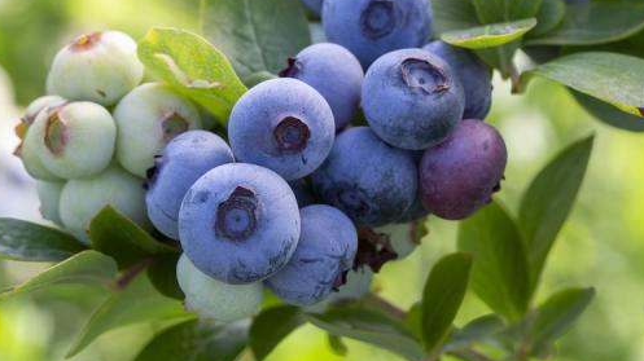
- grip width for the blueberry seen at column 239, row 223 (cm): 1.5
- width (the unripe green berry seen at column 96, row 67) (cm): 1.2
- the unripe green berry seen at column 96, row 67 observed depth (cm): 27.9
